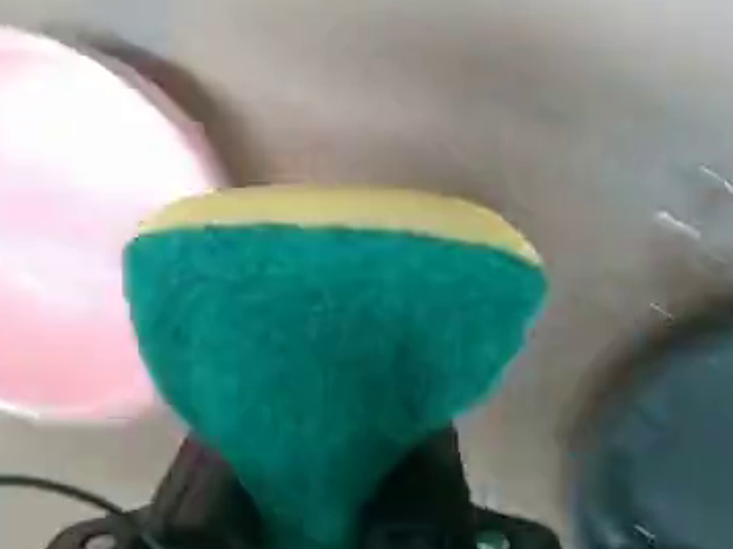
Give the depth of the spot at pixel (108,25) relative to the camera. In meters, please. around 0.282 m
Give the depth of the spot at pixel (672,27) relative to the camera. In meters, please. around 0.255 m
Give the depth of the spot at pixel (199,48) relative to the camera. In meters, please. around 0.281 m
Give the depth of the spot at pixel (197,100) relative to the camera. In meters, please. around 0.289 m
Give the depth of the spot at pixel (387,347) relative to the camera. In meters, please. around 0.120 m
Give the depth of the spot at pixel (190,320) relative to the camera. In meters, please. around 0.119 m
